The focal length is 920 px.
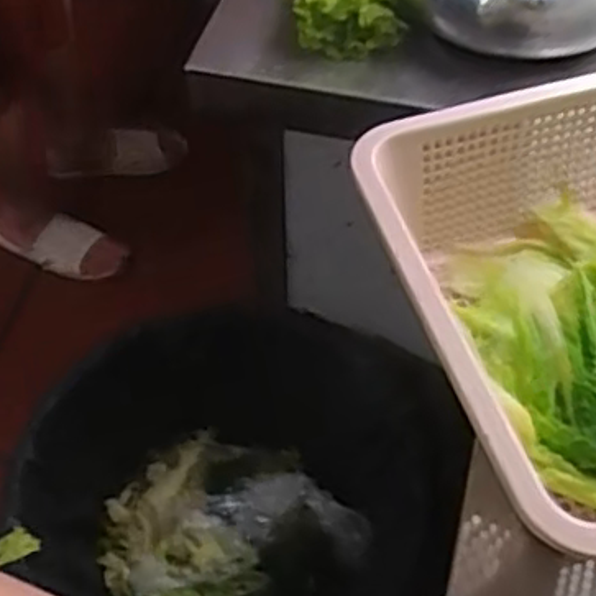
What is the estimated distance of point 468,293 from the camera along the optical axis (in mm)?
552

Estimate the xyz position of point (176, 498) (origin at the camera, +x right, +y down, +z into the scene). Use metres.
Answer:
(-0.151, 0.244, 1.136)

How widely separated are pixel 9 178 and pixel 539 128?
128.1 centimetres

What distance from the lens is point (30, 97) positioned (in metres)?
1.440

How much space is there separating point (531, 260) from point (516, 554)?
6.80 inches

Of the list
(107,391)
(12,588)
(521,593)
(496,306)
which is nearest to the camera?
(12,588)

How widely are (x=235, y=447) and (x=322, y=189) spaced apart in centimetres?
43.1

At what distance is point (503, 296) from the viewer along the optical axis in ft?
1.764

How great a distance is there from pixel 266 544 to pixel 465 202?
0.678 meters

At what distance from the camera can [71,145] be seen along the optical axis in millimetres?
1560

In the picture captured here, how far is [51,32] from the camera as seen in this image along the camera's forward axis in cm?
130.1

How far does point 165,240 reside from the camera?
1.728 m

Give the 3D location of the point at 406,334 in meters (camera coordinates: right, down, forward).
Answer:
(0.119, 0.039, 1.043)

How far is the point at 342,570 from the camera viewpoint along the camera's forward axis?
3.391 feet

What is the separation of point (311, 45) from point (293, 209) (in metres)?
0.191

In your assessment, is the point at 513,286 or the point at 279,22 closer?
the point at 513,286

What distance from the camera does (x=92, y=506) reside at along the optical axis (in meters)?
1.123

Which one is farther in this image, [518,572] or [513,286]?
[513,286]

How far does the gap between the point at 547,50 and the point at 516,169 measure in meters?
0.199

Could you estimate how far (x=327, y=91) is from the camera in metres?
0.725

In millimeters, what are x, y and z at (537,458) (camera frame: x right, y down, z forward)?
(116, 78, 466)

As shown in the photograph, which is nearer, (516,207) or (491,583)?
(491,583)

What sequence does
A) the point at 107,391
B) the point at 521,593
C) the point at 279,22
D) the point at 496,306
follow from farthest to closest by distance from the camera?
the point at 107,391 > the point at 279,22 > the point at 496,306 > the point at 521,593
